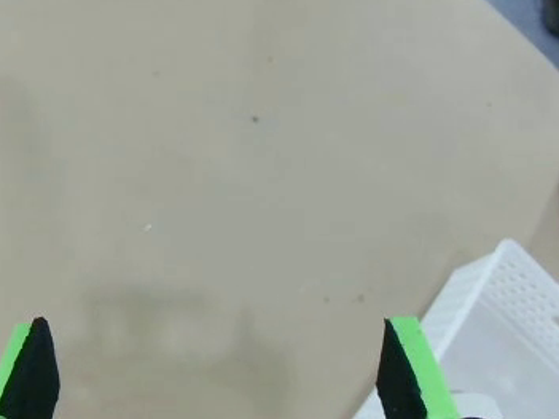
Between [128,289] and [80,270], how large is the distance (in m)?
0.035

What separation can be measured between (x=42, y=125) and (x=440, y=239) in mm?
314

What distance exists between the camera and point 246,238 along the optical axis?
410mm

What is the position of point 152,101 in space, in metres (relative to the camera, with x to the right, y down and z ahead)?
(-0.093, -0.079, 0.412)

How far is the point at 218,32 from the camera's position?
0.436 meters

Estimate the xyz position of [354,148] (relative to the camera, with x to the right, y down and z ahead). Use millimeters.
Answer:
(58, -46, 443)

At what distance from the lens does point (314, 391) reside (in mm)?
400

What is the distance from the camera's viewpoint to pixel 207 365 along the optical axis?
38.6cm

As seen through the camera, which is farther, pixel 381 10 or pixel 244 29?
pixel 381 10

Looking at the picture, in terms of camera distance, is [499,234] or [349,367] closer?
[349,367]

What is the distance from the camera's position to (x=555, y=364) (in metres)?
0.443

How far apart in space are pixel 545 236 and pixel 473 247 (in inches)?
3.06

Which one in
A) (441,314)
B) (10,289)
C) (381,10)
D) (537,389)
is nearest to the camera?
(10,289)

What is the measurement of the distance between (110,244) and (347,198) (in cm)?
17.7

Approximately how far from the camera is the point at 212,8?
17.29 inches

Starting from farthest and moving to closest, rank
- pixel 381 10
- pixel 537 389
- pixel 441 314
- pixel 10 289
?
1. pixel 381 10
2. pixel 537 389
3. pixel 441 314
4. pixel 10 289

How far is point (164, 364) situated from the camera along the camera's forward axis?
0.379 metres

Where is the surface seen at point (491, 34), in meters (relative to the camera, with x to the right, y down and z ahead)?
(0.201, -0.160, 0.502)

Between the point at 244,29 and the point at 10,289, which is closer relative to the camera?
the point at 10,289

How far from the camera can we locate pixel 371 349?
416 mm

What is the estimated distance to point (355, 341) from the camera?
0.414 meters

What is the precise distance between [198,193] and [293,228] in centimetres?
7.3

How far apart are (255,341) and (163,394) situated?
7.3cm
